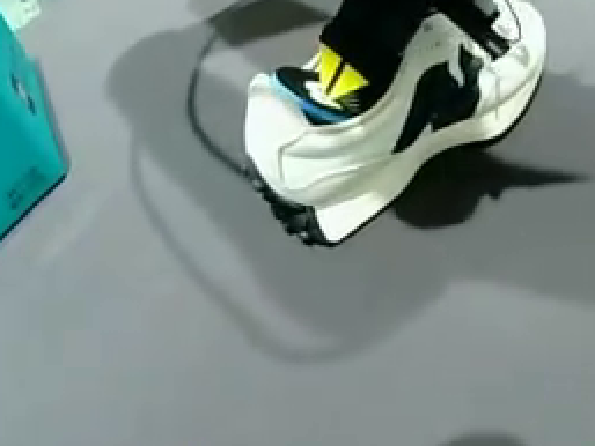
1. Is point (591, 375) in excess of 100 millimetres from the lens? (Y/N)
Y.
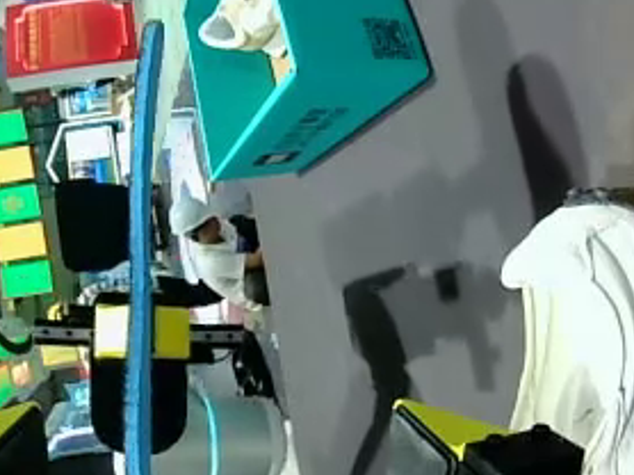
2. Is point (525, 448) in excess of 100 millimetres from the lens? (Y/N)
N.
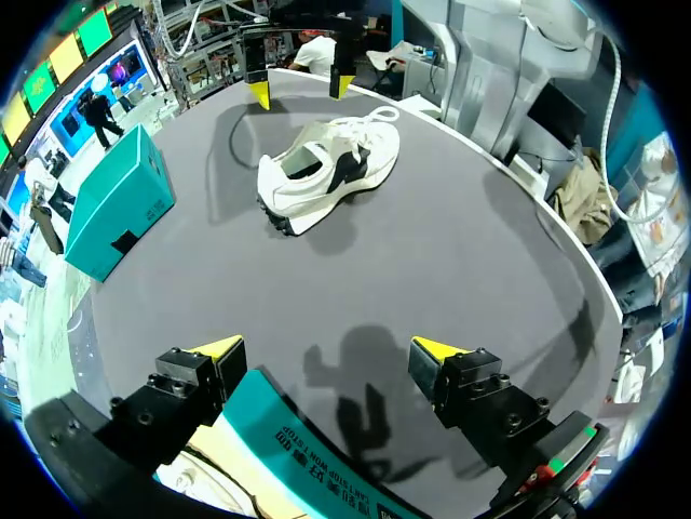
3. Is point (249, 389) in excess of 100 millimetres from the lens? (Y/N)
Y.
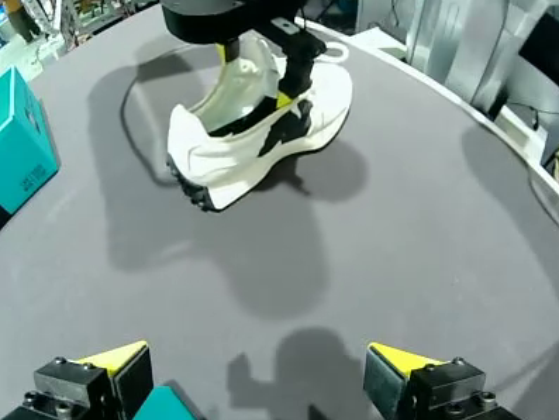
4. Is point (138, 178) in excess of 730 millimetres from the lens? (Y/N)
N.
